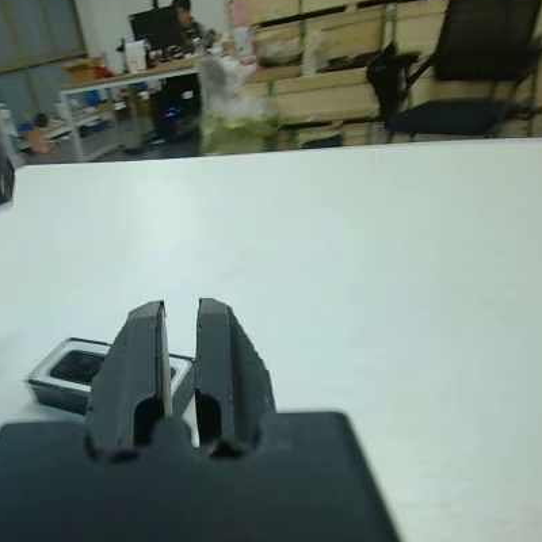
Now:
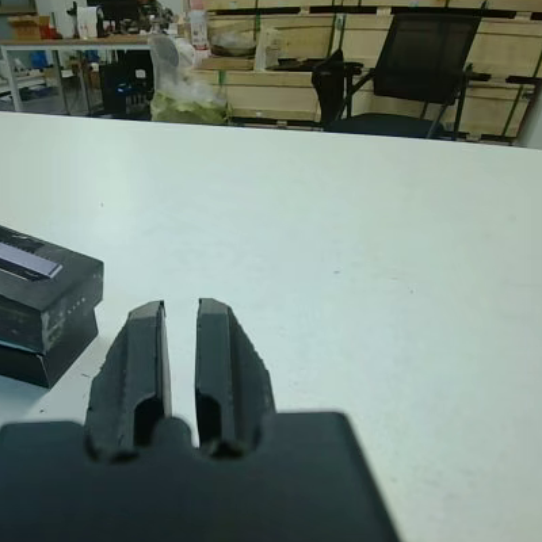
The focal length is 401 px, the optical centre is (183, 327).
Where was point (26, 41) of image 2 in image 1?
[81, 83]
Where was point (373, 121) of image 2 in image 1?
[436, 110]
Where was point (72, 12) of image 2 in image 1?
[121, 49]
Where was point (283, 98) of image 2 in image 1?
[337, 98]
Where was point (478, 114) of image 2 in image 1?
out of view
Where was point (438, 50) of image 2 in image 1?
[502, 27]
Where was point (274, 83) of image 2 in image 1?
[325, 85]
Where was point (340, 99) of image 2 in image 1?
[398, 93]
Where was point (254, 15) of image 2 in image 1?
[298, 21]
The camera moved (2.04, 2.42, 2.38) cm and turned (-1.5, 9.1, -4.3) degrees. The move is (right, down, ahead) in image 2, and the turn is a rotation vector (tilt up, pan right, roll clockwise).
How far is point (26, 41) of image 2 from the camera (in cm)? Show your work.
In image 1: (81, 83)
Lens distortion: small
Corrected for the turn = (81, 83) rotated by (1.5, -9.1, 4.3) degrees = (28, 45)
Shift in y = 45 - 41 = 4 px, too small to triangulate
Depth by eye ~ 308.5 cm
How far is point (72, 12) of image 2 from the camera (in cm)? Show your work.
In image 1: (121, 49)
Lens distortion: small
Corrected for the turn = (121, 49) rotated by (1.5, -9.1, 4.3) degrees = (75, 17)
Shift in y = 17 - 12 = 5 px, too small to triangulate
Depth by eye ~ 303.9 cm
